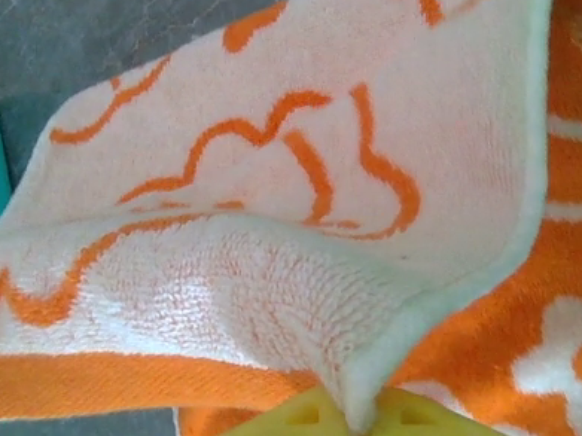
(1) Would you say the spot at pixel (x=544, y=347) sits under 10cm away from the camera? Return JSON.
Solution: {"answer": false}
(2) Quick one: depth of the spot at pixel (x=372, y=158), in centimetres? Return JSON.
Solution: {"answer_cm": 20.2}
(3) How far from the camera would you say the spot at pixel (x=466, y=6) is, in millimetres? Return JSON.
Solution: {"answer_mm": 185}
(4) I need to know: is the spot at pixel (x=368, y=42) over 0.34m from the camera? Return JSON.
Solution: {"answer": false}
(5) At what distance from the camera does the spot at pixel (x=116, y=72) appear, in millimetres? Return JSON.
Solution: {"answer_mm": 326}
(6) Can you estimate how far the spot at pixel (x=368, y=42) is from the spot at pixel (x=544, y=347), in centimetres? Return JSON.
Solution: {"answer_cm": 12.5}
